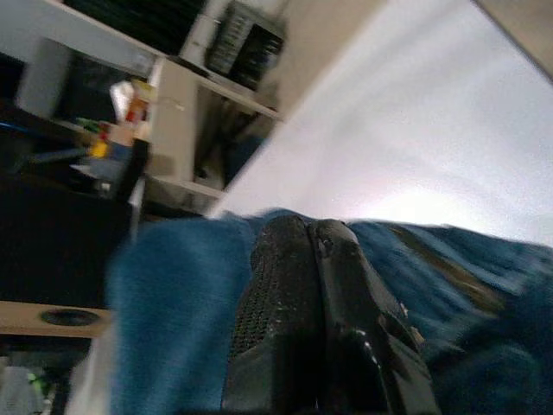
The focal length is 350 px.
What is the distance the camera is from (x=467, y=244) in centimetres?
12.9

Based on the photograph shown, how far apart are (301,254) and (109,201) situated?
0.862 meters

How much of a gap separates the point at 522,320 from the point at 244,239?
0.286 feet

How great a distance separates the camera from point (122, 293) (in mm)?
138

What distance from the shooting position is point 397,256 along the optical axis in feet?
0.379

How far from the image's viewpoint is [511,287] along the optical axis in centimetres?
10.5

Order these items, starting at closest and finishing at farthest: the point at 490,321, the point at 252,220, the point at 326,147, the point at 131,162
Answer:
the point at 490,321 < the point at 252,220 < the point at 326,147 < the point at 131,162

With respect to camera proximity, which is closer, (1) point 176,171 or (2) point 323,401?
(2) point 323,401

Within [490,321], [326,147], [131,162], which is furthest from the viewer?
[131,162]

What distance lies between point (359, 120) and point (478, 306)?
0.556 feet

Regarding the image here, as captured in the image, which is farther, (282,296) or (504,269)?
(504,269)

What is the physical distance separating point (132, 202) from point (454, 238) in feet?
2.785

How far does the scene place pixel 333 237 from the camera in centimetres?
7.6

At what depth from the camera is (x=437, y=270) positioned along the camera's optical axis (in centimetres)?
10.8

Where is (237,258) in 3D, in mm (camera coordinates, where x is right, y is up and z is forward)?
(-14, -17, 122)

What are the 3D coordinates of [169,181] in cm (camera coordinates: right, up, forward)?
(-29.0, 7.4, 94.7)

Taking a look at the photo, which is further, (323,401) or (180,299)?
(180,299)

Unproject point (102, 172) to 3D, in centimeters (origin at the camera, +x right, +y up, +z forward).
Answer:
(-48.4, 10.1, 97.2)

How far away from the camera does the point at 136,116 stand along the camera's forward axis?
1099 millimetres

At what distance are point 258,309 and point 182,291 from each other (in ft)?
0.262

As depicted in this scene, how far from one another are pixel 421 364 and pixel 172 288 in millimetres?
101

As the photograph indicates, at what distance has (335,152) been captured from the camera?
0.258m

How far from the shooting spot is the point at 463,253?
0.378ft
